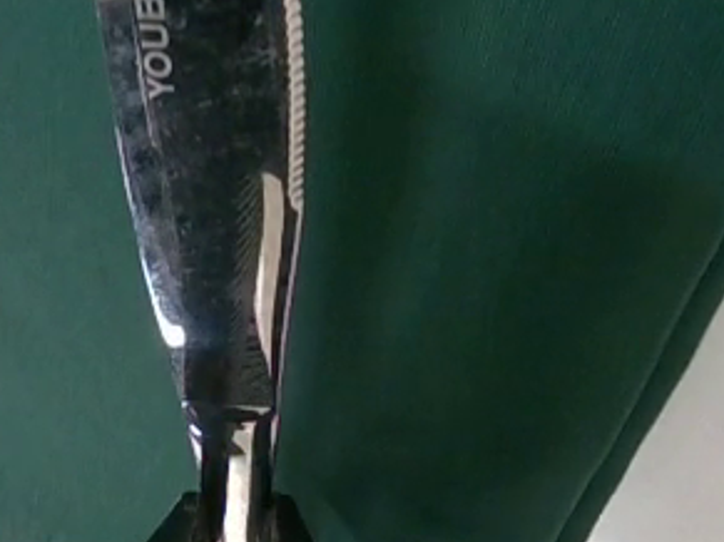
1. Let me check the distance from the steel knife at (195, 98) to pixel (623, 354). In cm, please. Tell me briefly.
~6.4 cm
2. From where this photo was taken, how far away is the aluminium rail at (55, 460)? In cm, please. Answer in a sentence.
I don't see any aluminium rail in this image.
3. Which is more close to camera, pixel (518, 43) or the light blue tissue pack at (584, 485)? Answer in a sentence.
I can't answer that: there isn't a light blue tissue pack in the photo.
